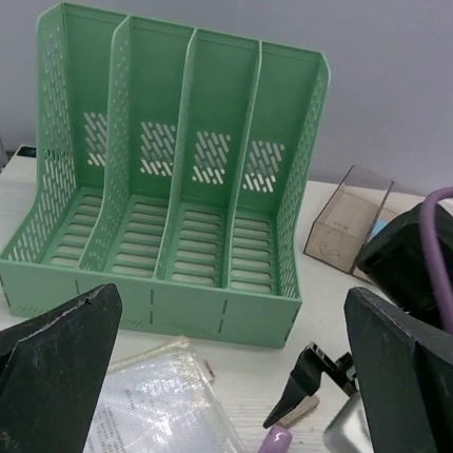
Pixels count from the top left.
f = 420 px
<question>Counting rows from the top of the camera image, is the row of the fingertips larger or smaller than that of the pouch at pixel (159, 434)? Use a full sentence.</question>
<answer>The row number is smaller for the fingertips.</answer>
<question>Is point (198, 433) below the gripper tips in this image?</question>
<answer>Yes.</answer>
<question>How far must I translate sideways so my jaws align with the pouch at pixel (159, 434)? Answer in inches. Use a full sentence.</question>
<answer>The left/right gap between the gripper fingers and the pouch at pixel (159, 434) measures 3.1 inches to the left.</answer>
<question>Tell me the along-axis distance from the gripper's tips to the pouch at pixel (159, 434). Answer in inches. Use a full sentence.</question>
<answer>Counting only the direction the gripper points, the pouch at pixel (159, 434) is ahead of the jaw tips by 1.2 inches.</answer>
